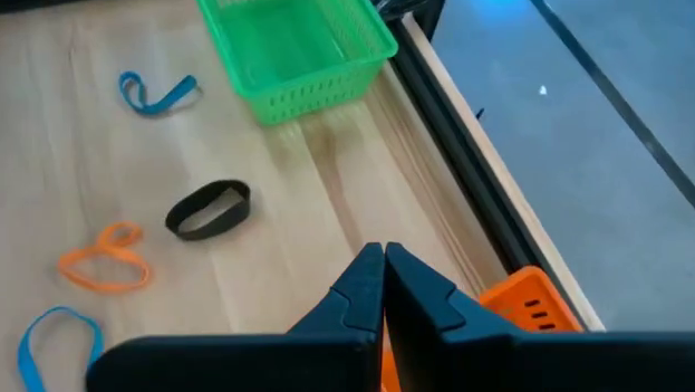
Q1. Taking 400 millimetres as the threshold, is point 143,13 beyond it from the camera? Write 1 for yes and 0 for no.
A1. 0

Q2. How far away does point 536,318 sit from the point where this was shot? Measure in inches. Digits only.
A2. 8.0

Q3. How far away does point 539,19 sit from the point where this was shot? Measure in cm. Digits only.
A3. 161.7

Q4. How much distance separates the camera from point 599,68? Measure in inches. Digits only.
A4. 60.3

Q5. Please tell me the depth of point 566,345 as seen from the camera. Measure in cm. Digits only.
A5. 3.4

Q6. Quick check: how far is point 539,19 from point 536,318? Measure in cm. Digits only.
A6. 182.8

